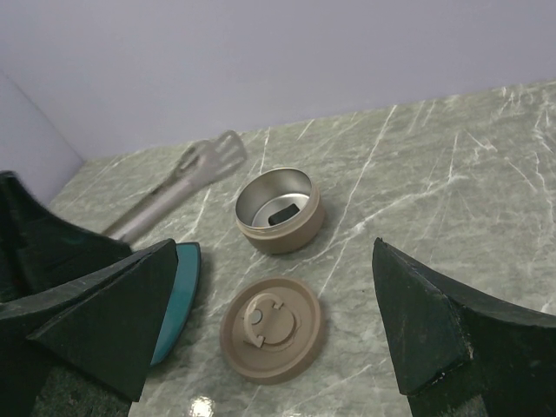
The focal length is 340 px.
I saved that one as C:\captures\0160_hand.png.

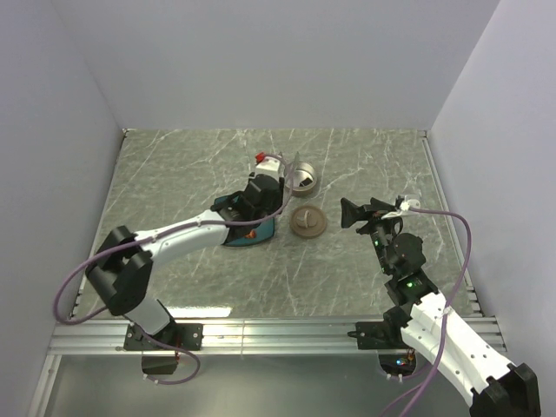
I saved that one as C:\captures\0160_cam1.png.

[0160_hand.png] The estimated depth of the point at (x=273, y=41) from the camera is 22.4 in.
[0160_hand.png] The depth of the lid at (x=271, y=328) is 14.1 in.
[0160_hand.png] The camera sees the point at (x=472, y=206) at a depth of 15.7 in.
